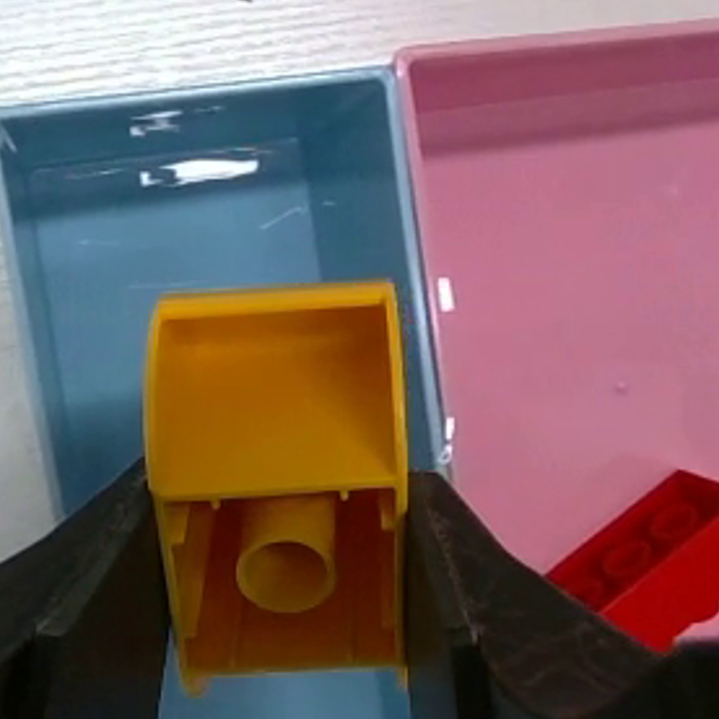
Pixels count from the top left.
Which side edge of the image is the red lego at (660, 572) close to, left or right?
Right
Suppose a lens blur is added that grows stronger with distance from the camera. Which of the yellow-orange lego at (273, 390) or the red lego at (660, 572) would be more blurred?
The red lego
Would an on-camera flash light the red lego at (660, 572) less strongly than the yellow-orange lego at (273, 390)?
Yes
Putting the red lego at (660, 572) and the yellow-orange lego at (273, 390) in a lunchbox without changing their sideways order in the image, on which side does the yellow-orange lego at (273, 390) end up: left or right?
Left
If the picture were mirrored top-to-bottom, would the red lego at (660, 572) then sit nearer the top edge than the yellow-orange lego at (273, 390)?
Yes
